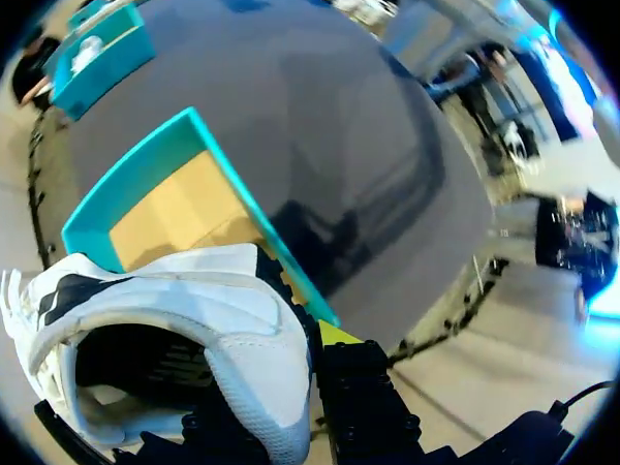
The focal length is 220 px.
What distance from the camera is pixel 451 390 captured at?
0.77m

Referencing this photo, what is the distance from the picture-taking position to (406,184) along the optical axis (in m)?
0.47

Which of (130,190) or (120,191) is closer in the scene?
(120,191)

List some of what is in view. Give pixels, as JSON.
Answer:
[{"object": "white sneaker", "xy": [171, 306]}]

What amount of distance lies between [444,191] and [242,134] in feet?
1.69

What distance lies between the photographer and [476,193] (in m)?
0.54

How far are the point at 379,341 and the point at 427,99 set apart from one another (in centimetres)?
69.8

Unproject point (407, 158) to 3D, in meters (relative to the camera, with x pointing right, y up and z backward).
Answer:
(0.240, 0.181, -0.477)

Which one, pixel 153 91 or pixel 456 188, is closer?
pixel 153 91

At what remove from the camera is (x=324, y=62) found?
44.6 centimetres

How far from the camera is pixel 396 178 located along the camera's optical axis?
46.4 cm

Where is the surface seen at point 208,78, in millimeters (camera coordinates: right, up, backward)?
(-235, 367, -379)

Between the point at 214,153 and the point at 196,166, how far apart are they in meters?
0.15

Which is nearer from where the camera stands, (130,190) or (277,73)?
(130,190)

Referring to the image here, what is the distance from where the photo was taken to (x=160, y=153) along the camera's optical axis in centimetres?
27.3

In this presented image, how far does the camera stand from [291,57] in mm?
427

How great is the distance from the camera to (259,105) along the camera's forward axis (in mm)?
403

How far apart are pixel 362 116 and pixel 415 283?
0.41 m
